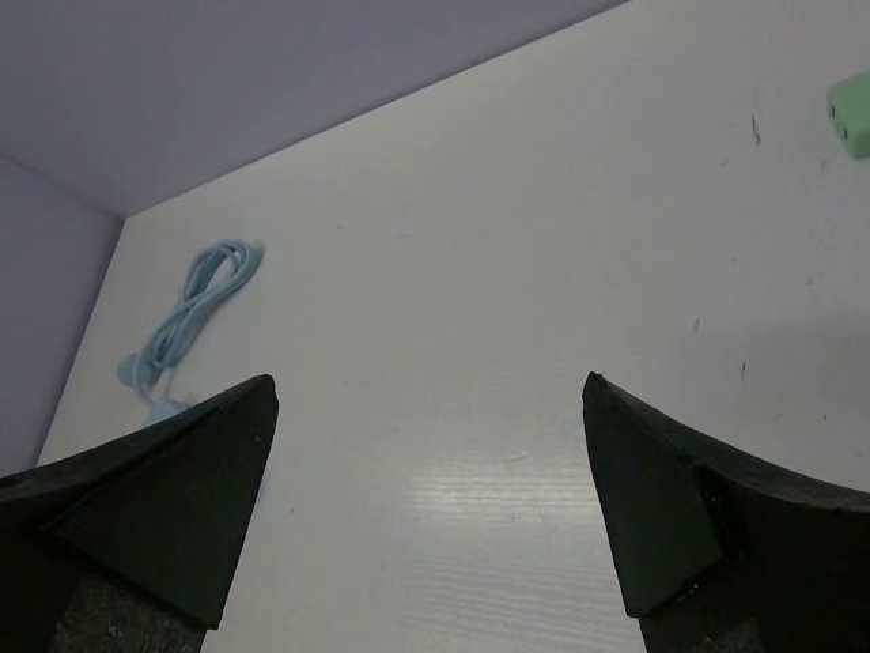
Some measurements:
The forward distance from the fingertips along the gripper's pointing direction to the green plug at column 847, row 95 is 20 centimetres.
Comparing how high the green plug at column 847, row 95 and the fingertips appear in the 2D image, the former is higher.
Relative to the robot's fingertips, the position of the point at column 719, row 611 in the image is lower.
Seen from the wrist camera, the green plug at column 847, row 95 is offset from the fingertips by 23 centimetres right.
